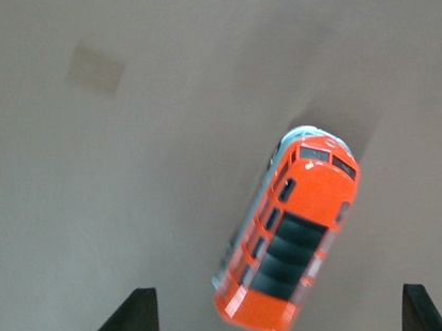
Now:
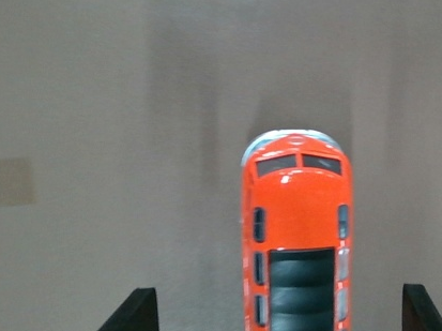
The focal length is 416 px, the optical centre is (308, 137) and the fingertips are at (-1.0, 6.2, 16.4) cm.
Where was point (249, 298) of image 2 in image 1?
[252, 234]
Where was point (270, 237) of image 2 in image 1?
[290, 202]
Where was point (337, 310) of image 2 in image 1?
[309, 270]
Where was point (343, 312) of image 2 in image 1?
[313, 273]
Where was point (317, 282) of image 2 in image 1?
[306, 245]
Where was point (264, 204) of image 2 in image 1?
[296, 178]
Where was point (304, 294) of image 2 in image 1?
[293, 249]
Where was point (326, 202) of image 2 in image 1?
[336, 196]
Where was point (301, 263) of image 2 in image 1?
[301, 228]
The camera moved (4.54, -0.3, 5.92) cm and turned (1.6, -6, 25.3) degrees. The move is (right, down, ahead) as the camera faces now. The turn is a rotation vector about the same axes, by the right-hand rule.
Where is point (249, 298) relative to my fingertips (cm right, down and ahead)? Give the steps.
Same point in image 1: (252, 234)
Lens distortion: small
Corrected for the turn = (252, 234) rotated by (-1.6, 6, -25.3) degrees = (344, 251)
Disparity in x = 344 − 249 = 95 px
Pixels from centre = 344 − 308 = 36 px
Depth = (focal length × move right − pixels from centre × move ahead) ÷ disparity = (416 × 4.54 − 36 × 5.92) ÷ 95 = (1888.64 − 213.12) ÷ 95 = 1675.52 ÷ 95 = 17.6 cm
Right of the camera = (x − centre x) × depth ÷ focal length = (249 − 308) × 17.6 ÷ 416 = -2.5 cm
Down from the camera = (y − centre y) × depth ÷ focal length = (298 − 137) × 17.6 ÷ 416 = 6.8 cm
Offset = (right, down, depth) − fingertips = (-2.5, 6.8, 17.6) − (-1.0, 6.2, 16.4) = (-1.5, 0.6, 1.2) cm
Between the fingers? maybe
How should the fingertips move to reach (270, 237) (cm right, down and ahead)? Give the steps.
Same point in image 1: (290, 202)
Lens distortion: small
Corrected for the turn = (290, 202) rotated by (-1.6, 6, -25.3) degrees = (365, 206)
Disparity in x = 365 − 270 = 95 px
Pixels from centre = 365 − 308 = 57 px
Depth = (focal length × move right − pixels from centre × move ahead) ÷ disparity = (416 × 4.54 − 57 × 5.92) ÷ 95 = (1888.64 − 337.44) ÷ 95 = 1551.2 ÷ 95 = 16.3 cm
Right of the camera = (x − centre x) × depth ÷ focal length = (270 − 308) × 16.3 ÷ 416 = -1.5 cm
Down from the camera = (y − centre y) × depth ÷ focal length = (237 − 137) × 16.3 ÷ 416 = 3.9 cm
Offset = (right, down, depth) − fingertips = (-1.5, 3.9, 16.3) − (-1.0, 6.2, 16.4) = (-0.5, -2.3, -0.1) cm
Between the fingers? no
